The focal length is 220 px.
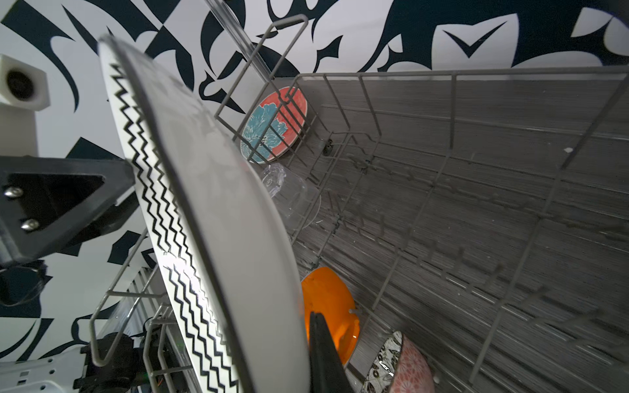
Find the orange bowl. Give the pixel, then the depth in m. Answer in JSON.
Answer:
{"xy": [330, 299], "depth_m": 0.238}

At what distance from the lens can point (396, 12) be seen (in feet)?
1.300

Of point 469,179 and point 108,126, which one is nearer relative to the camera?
point 469,179

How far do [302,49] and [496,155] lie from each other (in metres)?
0.510

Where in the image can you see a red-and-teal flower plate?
(272, 125)

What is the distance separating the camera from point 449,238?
0.304 metres

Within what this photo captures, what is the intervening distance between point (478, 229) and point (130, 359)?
61.9 cm

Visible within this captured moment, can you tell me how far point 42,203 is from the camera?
6.13 inches

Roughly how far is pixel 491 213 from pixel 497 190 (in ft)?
0.108

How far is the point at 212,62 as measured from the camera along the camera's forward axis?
0.668 meters

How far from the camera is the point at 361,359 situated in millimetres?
302

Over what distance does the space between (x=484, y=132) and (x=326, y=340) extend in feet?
1.317

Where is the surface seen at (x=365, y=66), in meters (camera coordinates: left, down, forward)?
(-0.149, -0.291, 0.520)

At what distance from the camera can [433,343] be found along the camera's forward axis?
0.278 ft

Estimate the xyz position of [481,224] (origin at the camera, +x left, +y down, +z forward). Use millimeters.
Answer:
(-237, 33, 291)

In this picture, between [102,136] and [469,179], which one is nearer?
[469,179]

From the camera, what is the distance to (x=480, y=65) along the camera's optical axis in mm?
383

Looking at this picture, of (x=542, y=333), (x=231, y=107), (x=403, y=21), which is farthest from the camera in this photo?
(x=231, y=107)

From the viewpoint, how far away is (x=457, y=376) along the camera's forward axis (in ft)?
0.238
